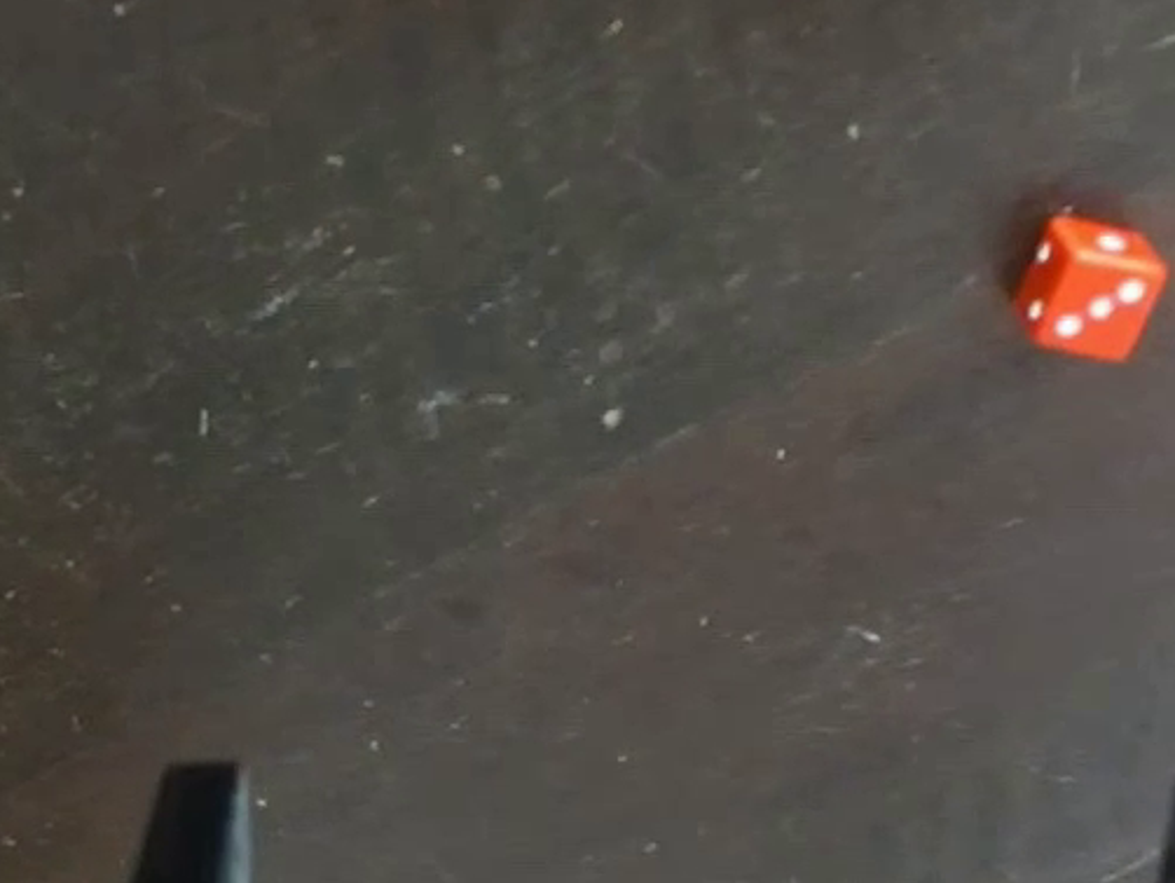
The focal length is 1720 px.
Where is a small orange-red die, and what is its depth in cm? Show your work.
Pixel: (1094, 279)
Opposite edges: (1063, 350), (1117, 228)
Size in the image = sqrt((1117 - 1063)**2 + (350 - 228)**2) = 133 px
True size ~ 2.0 cm
Distance = focal length * true size / size in the image = 1720 * 2.0 / 133 = 25.9 cm
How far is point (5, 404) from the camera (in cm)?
30.3
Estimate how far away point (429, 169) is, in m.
0.273
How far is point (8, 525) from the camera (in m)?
0.318
